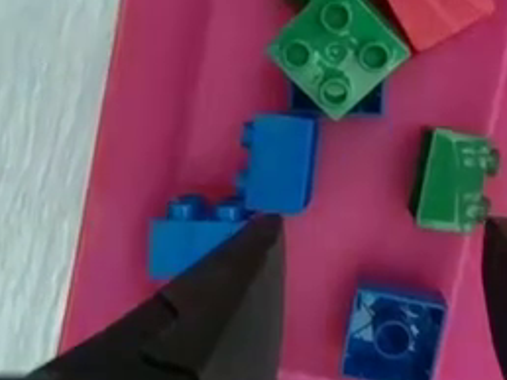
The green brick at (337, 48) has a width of 32 mm.
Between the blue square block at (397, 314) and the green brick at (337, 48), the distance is 98 mm.
